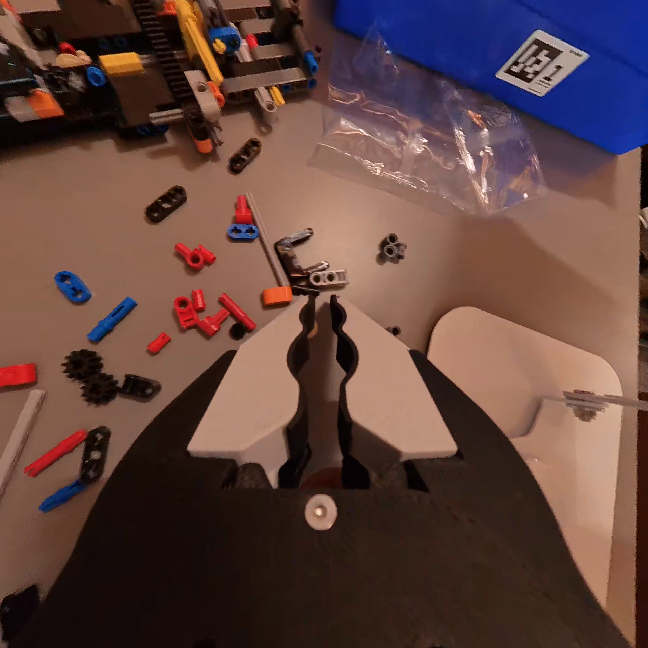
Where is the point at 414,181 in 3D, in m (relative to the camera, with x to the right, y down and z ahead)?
(0.059, -0.093, 0.177)

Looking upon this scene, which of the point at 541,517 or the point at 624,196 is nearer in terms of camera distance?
the point at 541,517

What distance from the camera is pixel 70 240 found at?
128mm

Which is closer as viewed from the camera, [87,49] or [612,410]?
[87,49]

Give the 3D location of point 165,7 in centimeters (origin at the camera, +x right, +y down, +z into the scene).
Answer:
(-8.1, -16.3, 14.0)

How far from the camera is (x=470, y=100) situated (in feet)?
0.630

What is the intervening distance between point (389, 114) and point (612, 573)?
0.348 metres

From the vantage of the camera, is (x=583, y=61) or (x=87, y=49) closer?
(x=87, y=49)

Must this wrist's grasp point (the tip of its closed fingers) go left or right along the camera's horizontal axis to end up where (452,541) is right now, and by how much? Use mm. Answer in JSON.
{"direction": "right", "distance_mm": 21}

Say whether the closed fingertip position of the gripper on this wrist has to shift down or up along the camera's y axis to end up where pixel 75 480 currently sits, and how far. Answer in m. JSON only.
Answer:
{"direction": "down", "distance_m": 0.082}

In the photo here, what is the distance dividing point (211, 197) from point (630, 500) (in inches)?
13.87

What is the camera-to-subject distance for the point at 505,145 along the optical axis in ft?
0.613

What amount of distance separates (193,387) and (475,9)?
0.801ft

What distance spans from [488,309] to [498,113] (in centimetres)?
13.7

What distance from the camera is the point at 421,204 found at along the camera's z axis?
7.15 inches

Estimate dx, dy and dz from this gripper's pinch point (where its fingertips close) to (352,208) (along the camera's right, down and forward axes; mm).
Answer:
(17, -57, 16)

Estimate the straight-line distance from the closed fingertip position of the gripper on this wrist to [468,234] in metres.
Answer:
0.117

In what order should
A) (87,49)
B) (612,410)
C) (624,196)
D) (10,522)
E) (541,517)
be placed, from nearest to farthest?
(541,517)
(10,522)
(87,49)
(612,410)
(624,196)

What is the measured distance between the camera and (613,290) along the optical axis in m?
0.220

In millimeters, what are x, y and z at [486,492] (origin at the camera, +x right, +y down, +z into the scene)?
(34, 35, 56)

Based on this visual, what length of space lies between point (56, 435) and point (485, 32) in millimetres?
314

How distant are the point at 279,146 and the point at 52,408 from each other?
0.572 ft

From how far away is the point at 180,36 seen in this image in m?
0.147

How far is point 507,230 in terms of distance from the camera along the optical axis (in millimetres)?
198

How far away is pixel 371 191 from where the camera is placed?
0.173 m

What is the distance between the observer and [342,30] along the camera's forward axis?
178 mm

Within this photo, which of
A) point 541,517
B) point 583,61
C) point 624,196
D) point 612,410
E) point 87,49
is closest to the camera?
point 541,517
